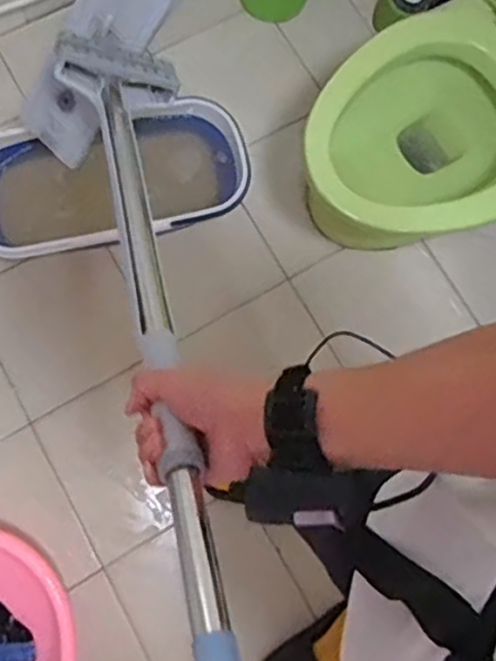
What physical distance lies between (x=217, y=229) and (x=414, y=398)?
1068 millimetres

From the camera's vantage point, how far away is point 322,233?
5.044ft

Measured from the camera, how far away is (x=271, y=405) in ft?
1.646

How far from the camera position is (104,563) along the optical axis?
1375mm

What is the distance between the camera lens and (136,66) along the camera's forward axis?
0.919 metres

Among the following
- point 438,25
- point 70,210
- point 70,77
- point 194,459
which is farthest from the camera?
point 70,210

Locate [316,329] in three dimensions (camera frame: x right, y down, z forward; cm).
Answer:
(14.3, -0.8, 152.9)

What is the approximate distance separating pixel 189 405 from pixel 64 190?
943 millimetres

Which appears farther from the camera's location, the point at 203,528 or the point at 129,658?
the point at 129,658

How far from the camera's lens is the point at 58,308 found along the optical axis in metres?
1.386

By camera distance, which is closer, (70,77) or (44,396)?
(70,77)

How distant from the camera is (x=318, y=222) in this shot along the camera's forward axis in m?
1.522

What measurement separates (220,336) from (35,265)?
0.411 meters

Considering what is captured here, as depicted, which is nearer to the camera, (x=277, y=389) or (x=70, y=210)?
(x=277, y=389)

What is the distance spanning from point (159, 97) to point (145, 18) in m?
0.195

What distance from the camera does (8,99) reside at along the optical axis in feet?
5.031

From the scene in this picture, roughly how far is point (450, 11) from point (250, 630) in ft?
3.905

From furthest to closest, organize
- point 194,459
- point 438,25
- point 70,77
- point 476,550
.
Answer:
point 438,25, point 70,77, point 194,459, point 476,550

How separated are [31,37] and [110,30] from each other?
544 millimetres

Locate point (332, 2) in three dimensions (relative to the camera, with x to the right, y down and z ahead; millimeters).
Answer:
(207, -806, 1649)

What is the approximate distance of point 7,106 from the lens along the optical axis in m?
1.541

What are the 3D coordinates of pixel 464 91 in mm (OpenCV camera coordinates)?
(401, -449, 1303)

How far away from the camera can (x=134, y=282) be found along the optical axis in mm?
675
